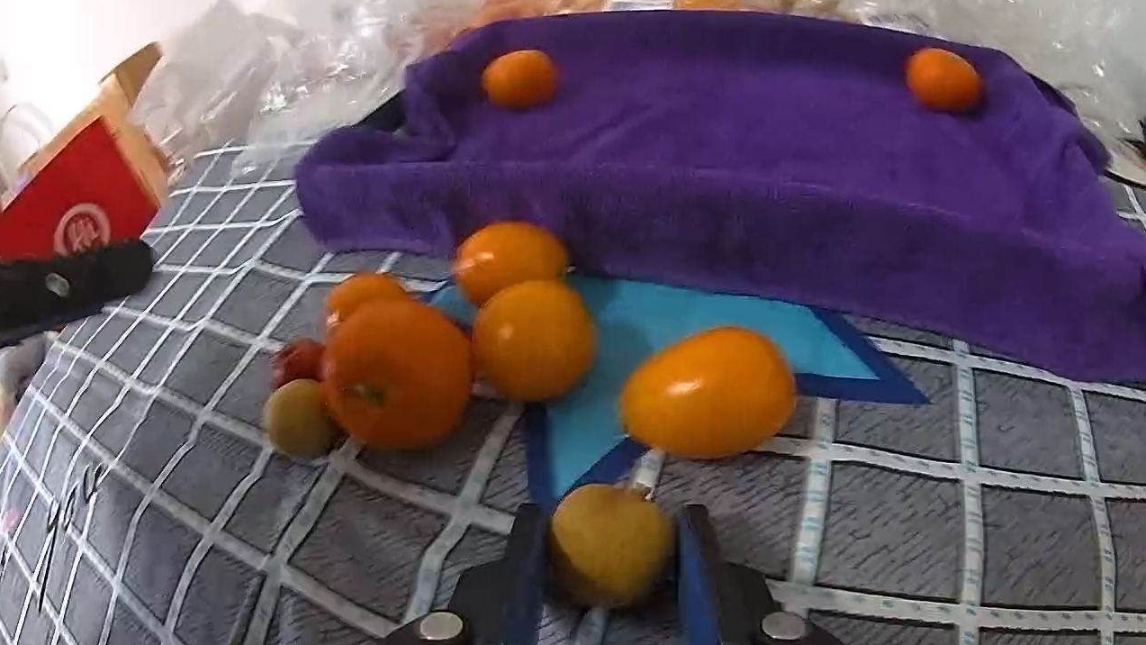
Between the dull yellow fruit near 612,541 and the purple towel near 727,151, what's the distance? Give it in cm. 17.8cm.
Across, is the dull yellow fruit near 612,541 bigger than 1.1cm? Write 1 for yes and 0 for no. 1
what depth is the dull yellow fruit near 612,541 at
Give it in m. 0.104m.
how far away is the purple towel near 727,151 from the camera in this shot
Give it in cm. 21.8cm.
